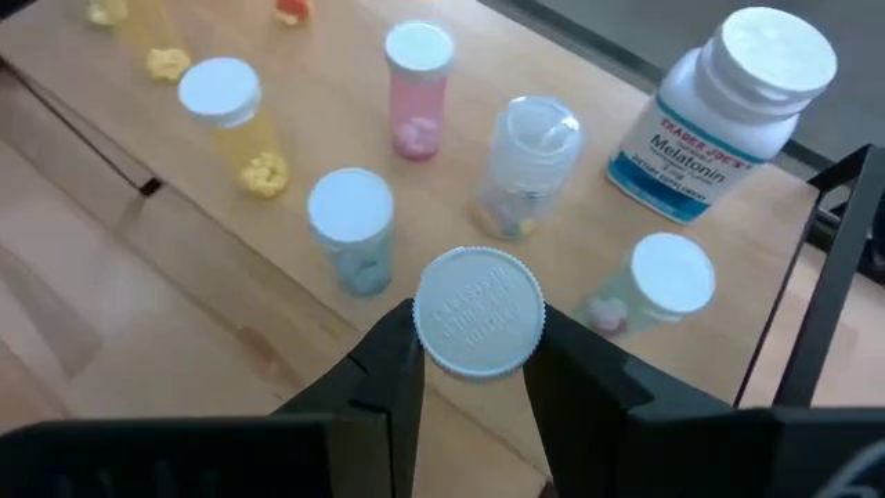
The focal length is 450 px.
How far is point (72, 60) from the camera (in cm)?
23.2
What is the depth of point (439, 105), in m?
0.192
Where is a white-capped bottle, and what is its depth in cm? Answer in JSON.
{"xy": [476, 311], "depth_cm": 9.0}
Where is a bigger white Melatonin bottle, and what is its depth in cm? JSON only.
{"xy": [726, 112], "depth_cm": 15.9}
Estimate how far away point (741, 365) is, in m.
0.191
